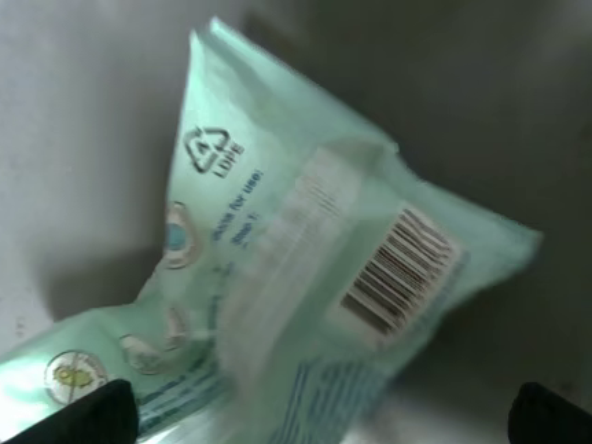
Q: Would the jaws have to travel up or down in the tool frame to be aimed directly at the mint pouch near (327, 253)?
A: Up.
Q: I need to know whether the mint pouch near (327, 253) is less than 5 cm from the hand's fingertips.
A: Yes.
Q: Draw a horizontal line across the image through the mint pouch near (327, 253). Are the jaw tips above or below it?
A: Below.
